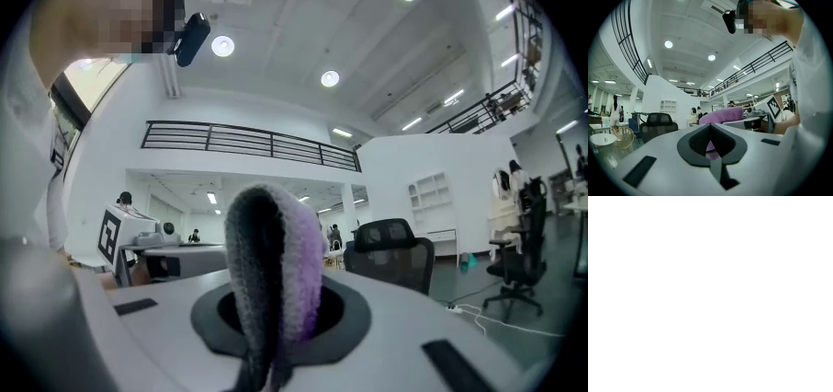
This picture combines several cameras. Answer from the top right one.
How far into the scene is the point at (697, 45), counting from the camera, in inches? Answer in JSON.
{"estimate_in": 135.7}
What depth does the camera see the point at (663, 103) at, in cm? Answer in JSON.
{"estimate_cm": 271.4}
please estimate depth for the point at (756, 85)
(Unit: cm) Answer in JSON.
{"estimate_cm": 282.6}
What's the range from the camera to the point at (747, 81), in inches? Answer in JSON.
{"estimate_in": 106.9}
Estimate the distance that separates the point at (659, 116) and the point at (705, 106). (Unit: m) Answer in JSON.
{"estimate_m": 6.047}
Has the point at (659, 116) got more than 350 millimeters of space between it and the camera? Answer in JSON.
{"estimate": true}
